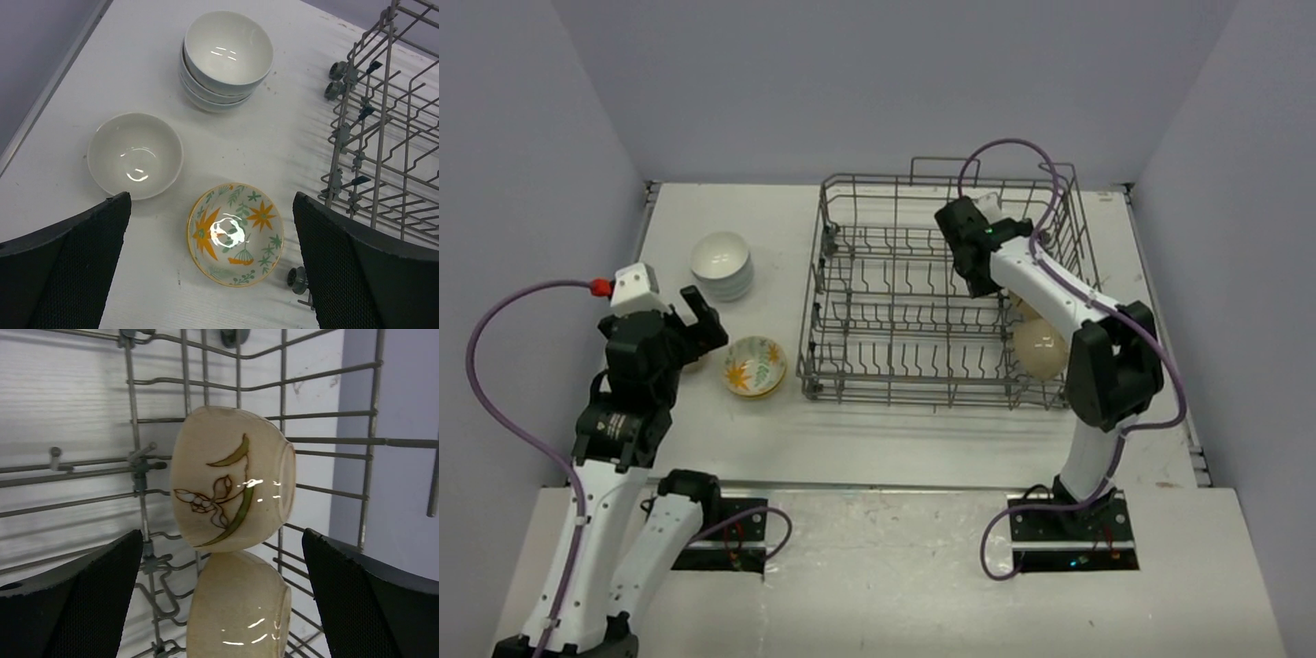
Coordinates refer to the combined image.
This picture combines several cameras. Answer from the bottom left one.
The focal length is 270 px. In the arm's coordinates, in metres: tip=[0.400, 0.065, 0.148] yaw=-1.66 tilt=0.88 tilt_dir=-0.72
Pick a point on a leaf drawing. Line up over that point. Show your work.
Leaf drawing: at (237, 455)
Where the gripper would land: (197, 519)
Offset right in the image ≈ 0.024 m
Offset up in the image ≈ 0.039 m
Image right, in the arm's axes = (cos(yaw), sin(yaw)) = (cos(-1.66), sin(-1.66)) = (-0.089, -0.996)
Image up, in the arm's axes = (-sin(yaw), cos(yaw)) = (0.996, -0.089)
Move = offset right · image right + offset up · image up = 0.024 · (-0.089, -0.996) + 0.039 · (0.996, -0.089) = (0.037, -0.027) m
Target = tip + move = (0.400, 0.065) + (0.037, -0.027) = (0.437, 0.038) m
Distance to move = √(0.037² + (-0.027)²) = 0.046 m
Already lined up (within 0.02 m)? 0.046 ≥ 0.02, so no
